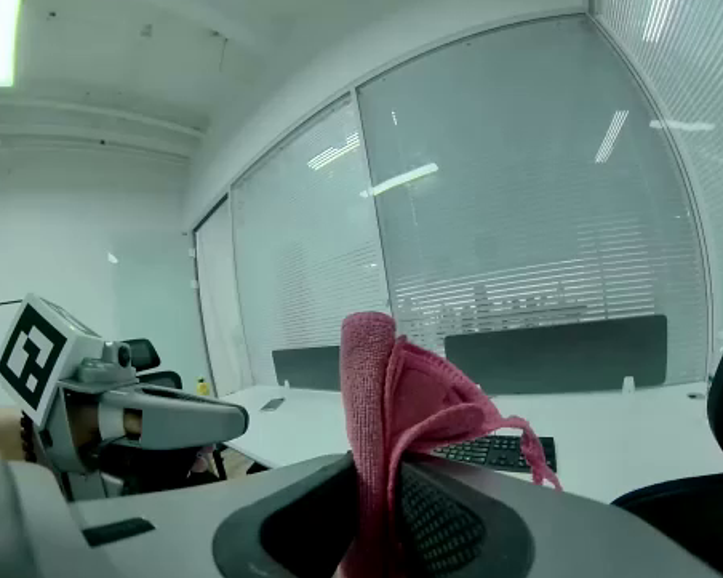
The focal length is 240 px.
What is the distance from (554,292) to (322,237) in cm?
108.2

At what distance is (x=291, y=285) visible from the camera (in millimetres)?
1417

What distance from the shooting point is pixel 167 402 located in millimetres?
132

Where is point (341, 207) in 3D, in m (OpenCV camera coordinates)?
(-0.102, -0.413, 1.222)

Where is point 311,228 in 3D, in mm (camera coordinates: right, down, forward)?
(-277, -338, 1338)

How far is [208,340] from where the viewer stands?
88.83 inches

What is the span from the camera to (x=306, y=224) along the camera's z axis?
1.362 metres

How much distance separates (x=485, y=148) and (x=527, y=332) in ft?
2.362

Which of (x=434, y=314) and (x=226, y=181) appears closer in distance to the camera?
(x=434, y=314)

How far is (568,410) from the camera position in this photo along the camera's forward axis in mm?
517

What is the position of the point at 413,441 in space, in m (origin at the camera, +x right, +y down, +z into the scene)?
(0.022, 0.063, 0.087)

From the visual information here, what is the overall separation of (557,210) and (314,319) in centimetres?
120.9

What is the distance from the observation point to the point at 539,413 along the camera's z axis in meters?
0.551

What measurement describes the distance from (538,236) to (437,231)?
0.380m

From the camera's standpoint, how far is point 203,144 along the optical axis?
232.3 centimetres

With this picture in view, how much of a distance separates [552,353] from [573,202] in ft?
1.747

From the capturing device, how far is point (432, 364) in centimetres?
10.2

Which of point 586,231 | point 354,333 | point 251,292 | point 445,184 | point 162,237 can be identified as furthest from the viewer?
point 162,237

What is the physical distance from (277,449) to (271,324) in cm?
98.5

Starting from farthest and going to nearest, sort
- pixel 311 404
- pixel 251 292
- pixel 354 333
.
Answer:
pixel 251 292, pixel 311 404, pixel 354 333

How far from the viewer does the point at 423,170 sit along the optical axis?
993mm

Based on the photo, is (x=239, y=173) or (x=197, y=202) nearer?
(x=239, y=173)

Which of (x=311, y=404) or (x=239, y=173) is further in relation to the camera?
(x=239, y=173)
